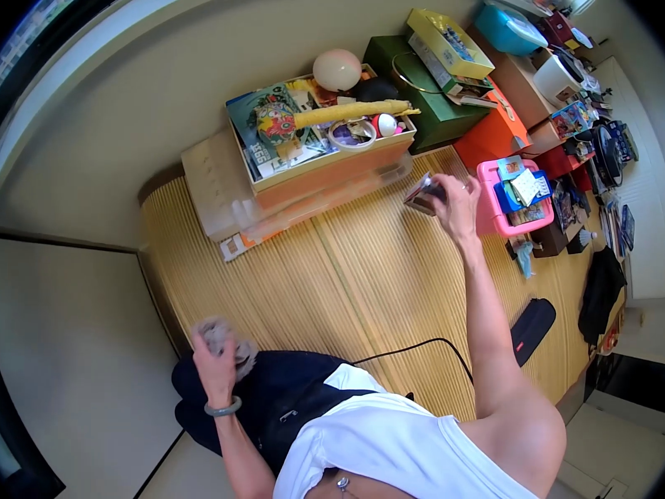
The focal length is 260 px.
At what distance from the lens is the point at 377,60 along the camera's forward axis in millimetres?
470

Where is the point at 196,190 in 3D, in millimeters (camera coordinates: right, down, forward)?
(-320, -144, 535)

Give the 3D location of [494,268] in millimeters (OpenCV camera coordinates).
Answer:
(459, 49, 618)

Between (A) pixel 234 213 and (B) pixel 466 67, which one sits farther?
(A) pixel 234 213

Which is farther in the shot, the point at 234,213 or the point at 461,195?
the point at 234,213

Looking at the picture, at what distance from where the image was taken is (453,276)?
0.61 m

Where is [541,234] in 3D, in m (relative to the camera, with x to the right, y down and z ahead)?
(0.657, -0.058, 0.606)

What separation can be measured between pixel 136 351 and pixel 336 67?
186.1 cm

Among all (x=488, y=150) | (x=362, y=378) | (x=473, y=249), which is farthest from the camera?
(x=488, y=150)

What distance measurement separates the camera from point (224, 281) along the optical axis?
0.56 m

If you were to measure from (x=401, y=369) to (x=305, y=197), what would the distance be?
498 millimetres

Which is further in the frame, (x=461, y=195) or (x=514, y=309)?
(x=514, y=309)

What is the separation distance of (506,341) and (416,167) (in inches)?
19.64

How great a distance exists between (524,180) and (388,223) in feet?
1.22

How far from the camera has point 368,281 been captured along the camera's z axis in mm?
600

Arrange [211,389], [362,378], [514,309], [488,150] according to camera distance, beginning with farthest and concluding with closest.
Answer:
[514,309] > [488,150] > [362,378] > [211,389]

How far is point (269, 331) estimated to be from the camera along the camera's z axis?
585mm

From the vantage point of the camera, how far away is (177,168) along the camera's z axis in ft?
1.80

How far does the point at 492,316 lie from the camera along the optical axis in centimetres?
35.1

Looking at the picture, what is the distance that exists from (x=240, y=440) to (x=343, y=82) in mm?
670

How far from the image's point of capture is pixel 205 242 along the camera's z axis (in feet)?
1.82

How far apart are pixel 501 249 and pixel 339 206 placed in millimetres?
493

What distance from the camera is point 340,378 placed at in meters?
0.48
